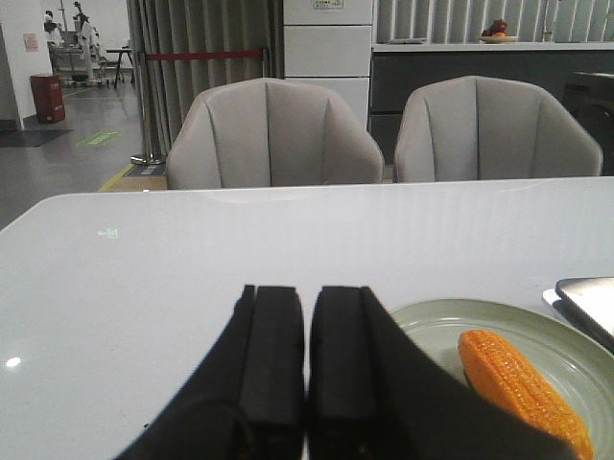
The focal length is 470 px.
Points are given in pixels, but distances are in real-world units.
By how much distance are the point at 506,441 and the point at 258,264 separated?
0.531m

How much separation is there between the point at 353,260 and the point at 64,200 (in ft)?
1.721

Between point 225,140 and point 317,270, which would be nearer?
point 317,270

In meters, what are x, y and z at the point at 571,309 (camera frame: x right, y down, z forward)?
(0.239, 0.091, 0.430)

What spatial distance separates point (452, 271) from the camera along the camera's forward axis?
56.2cm

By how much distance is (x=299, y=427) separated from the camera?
2.84 inches

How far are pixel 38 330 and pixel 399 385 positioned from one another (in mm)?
481

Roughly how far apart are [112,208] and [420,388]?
30.59 inches

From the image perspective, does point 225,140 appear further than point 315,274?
Yes

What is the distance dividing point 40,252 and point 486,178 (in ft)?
3.300

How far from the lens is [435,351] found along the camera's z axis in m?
0.406

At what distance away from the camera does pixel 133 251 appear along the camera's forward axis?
0.622 metres

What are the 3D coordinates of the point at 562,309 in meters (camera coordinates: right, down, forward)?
(0.236, 0.093, 0.439)

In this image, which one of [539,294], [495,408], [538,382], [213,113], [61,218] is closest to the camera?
[495,408]

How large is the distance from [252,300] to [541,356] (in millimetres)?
377

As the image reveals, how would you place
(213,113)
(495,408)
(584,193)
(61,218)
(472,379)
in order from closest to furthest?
(495,408)
(472,379)
(61,218)
(584,193)
(213,113)

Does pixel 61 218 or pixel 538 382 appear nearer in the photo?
pixel 538 382

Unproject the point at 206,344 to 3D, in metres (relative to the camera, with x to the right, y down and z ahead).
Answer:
(-0.093, 0.125, 0.434)

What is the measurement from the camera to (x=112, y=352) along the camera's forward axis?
426mm

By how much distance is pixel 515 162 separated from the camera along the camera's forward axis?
1.181 meters

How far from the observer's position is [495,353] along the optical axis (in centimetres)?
35.1

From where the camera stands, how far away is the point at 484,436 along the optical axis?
63mm

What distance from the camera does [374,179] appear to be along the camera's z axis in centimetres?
107.5
